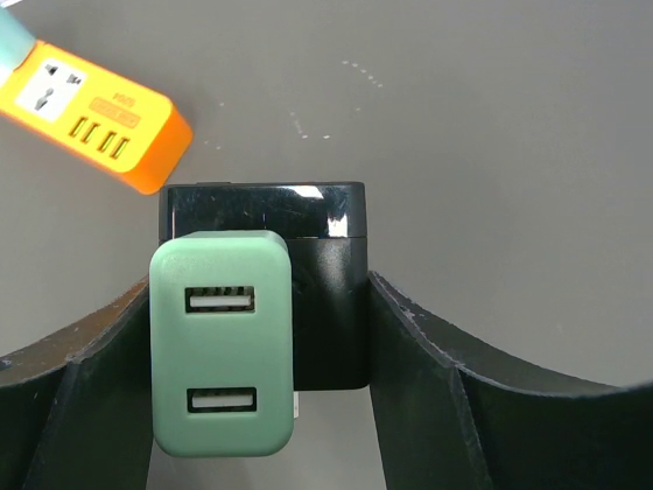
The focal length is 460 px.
(1) will need to grip the teal plug at <222, 303>, how wide is it
Solution: 2.9 cm
(2) What distance is the orange socket strip from the camera at?
Solution: 24.7 cm
(3) Give me a length estimate for the teal plug at <222, 303>.
Solution: 4.6 cm
(4) Let me check the distance from the orange socket strip at <120, 125> to the black cube socket at <317, 216>.
Solution: 16.2 cm
